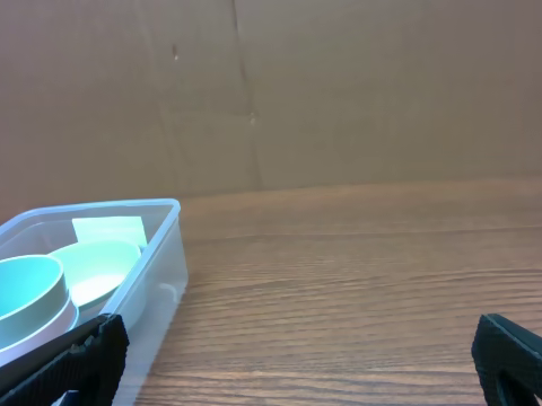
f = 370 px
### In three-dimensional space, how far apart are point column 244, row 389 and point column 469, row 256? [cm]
28.3 cm

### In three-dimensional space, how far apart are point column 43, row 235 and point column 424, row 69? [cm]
54.0 cm

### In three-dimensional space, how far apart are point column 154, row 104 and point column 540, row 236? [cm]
57.5 cm

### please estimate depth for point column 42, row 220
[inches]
16.5 in

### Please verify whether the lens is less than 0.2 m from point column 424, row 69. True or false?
false

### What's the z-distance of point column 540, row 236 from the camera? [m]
0.416 m

